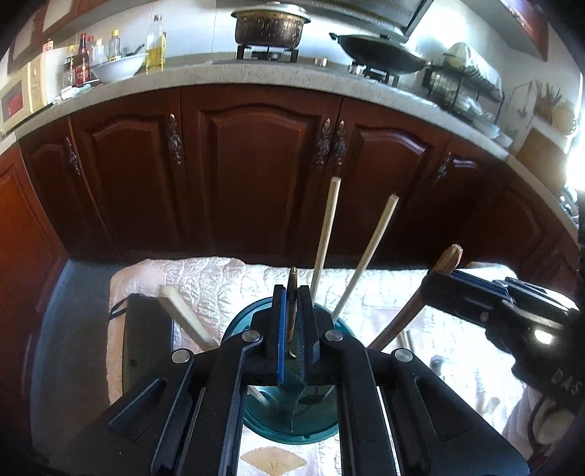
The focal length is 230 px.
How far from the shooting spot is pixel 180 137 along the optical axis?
49.9cm

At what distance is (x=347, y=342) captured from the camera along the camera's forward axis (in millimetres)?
74

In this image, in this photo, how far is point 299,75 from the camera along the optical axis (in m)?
0.411

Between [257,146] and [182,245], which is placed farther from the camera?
[182,245]

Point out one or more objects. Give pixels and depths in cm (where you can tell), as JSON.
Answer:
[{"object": "gold-coloured utensil handle", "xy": [291, 293]}, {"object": "teal holder", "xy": [329, 403], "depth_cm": 15.2}, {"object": "quilted cloth", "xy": [219, 278], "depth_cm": 28.0}]

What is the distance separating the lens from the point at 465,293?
3.15 inches

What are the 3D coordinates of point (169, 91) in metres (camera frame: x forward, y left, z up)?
(0.401, 0.292, 0.358)

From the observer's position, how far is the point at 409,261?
3.240ft

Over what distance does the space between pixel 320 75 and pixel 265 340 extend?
53.5 centimetres

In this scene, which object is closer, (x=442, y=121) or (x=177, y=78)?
(x=177, y=78)

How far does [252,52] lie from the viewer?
55.8cm

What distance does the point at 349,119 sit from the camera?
51.4cm

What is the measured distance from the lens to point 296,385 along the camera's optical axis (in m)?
0.158

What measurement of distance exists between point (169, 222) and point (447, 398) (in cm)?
81.0

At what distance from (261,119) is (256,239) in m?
0.428

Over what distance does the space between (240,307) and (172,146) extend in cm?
48.5

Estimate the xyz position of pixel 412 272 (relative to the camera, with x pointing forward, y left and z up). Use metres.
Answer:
(0.329, -0.203, -0.055)

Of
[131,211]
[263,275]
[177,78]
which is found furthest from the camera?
[131,211]
